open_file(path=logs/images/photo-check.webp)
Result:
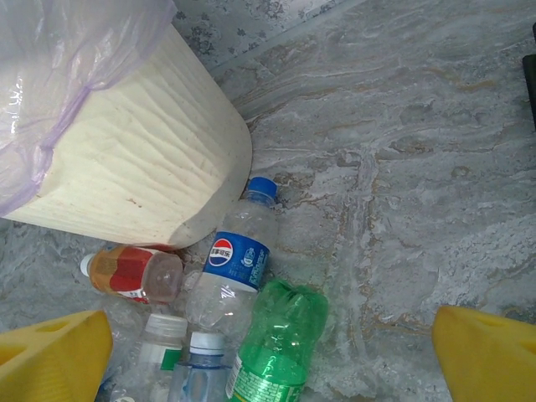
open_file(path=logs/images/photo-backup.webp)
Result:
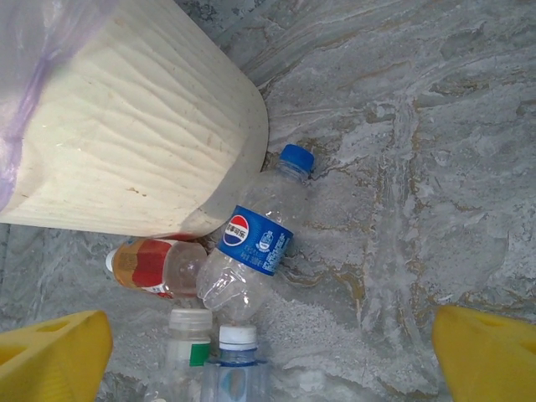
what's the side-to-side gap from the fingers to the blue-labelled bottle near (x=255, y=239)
left 0.4 inches
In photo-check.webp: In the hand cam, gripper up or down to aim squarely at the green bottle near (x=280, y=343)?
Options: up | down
down
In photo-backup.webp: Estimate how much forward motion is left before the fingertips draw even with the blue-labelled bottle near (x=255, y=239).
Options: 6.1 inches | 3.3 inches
6.1 inches
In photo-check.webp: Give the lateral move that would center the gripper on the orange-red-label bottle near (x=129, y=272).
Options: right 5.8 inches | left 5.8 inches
left 5.8 inches
